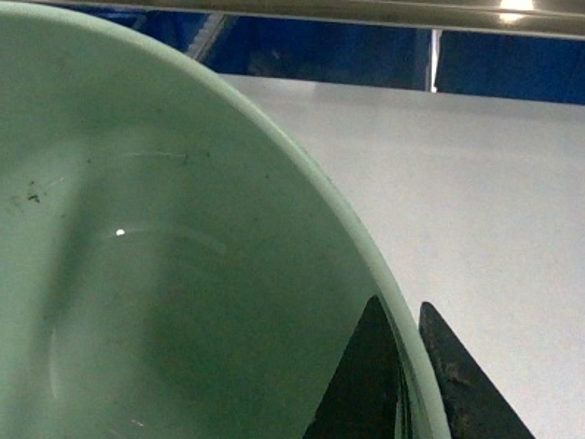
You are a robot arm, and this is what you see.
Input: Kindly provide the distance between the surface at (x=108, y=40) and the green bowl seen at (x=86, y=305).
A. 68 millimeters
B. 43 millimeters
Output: A
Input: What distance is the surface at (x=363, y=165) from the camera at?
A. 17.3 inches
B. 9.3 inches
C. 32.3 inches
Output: A
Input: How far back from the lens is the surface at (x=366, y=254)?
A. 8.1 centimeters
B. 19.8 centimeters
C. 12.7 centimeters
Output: A
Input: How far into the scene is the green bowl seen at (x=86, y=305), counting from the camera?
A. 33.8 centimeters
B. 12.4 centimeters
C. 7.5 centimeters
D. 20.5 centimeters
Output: B
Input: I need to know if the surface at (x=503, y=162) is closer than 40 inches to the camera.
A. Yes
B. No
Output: A
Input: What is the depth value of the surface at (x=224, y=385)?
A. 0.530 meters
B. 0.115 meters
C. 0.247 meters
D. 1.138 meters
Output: B
